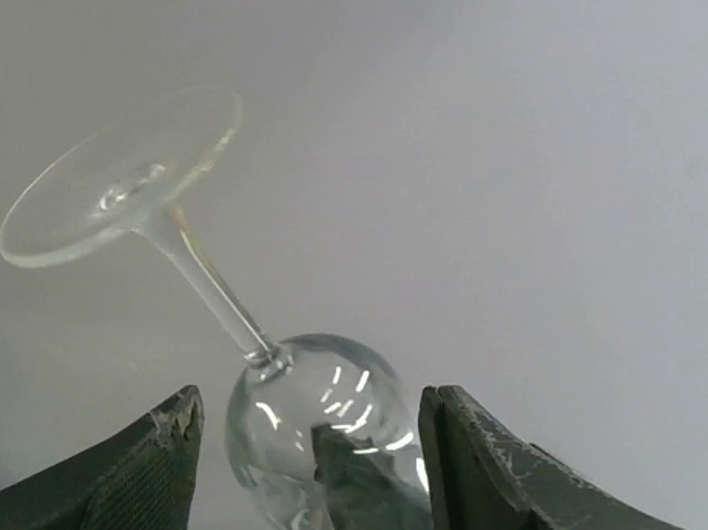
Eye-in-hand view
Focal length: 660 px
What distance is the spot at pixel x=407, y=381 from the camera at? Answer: Approximately 25.8 in.
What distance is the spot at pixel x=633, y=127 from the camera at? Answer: Approximately 23.2 in.
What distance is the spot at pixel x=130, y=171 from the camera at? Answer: Approximately 25.8 in.
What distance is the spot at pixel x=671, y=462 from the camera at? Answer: Approximately 25.0 in.
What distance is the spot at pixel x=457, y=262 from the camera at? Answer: Approximately 25.0 in.
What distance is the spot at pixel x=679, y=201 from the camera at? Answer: Approximately 23.3 in.
